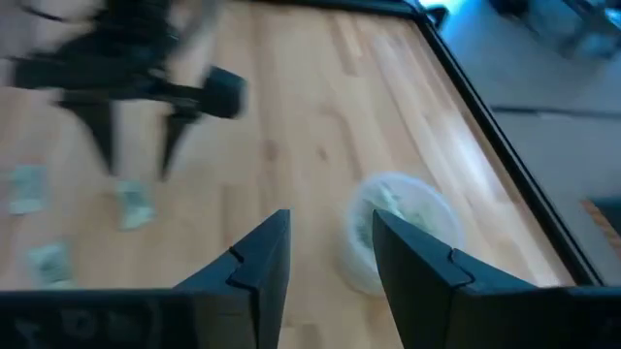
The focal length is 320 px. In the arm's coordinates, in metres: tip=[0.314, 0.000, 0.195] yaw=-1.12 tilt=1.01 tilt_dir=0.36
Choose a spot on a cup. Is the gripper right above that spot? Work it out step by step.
Cup: pixel (436, 215)
Where the gripper would land: (285, 336)
Offset right in the image ≈ 0.128 m
Offset up in the image ≈ 0.092 m
Image right, in the arm's axes = (cos(yaw), sin(yaw)) = (cos(-1.12), sin(-1.12)) = (0.436, -0.900)
Image up, in the arm's axes = (-sin(yaw), cos(yaw)) = (0.900, 0.436)
Move = offset right × image right + offset up × image up = 0.128 × (0.436, -0.900) + 0.092 × (0.900, 0.436) = (0.139, -0.075) m
Goal = tip + move = (0.314, 0.000) + (0.139, -0.075) = (0.453, -0.075) m
Distance to move = √(0.139² + (-0.075)²) = 0.158 m
Lined up (within 0.02 m)? 0.158 ≥ 0.02, so no
